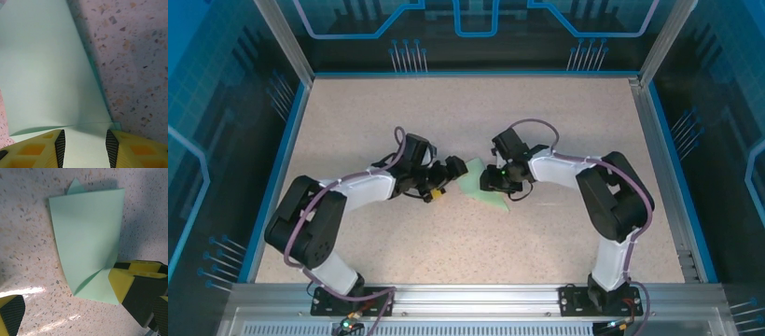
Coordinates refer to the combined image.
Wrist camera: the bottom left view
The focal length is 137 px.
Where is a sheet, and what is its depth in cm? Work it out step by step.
Position in the image: (86, 238)
Opposite edges: (81, 297), (86, 192)
Span in the image = √((86 − 81)² + (297 − 192)²) = 105 px
Physical span ≈ 12.0 cm
Depth = focal length × physical span / span in the image = 137 × 12.0 / 105 = 15.7 cm
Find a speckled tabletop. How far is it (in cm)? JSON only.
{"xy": [16, 220], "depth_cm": 9.6}
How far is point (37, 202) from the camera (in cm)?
10.3
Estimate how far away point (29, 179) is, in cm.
9.4
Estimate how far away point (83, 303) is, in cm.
17.8
